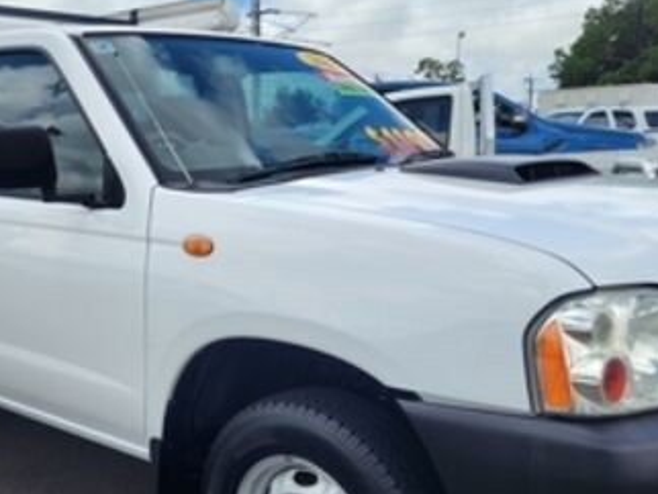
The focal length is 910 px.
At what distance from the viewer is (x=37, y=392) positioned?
10.8ft

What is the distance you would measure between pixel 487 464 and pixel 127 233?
136 cm

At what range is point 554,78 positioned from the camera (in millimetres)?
71857

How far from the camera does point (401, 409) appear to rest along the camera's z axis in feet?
7.56

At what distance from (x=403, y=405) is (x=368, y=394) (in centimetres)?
26

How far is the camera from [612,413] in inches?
82.7

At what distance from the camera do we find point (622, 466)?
2.02 m

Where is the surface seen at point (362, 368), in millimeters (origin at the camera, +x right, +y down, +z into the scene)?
(86, 316, 2353)

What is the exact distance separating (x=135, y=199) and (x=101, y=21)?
2.73 m

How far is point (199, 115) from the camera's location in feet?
10.3

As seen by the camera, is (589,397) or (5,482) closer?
(589,397)

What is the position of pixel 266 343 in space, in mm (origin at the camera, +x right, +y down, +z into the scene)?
(-183, 283, 2631)

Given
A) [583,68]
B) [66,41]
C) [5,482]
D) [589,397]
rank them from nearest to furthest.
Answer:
[589,397], [66,41], [5,482], [583,68]

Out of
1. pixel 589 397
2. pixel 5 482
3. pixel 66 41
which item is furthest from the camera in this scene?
pixel 5 482

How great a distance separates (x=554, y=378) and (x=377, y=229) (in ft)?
1.90

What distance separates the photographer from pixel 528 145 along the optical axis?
12636 mm

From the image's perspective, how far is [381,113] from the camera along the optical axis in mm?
3865

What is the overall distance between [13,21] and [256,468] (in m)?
2.57

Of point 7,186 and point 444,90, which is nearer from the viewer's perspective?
point 7,186

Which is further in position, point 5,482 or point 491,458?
point 5,482

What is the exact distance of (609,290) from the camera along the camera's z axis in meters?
2.15

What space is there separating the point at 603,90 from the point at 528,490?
161 feet

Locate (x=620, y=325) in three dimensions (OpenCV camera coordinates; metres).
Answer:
(0.66, 0.18, 2.14)
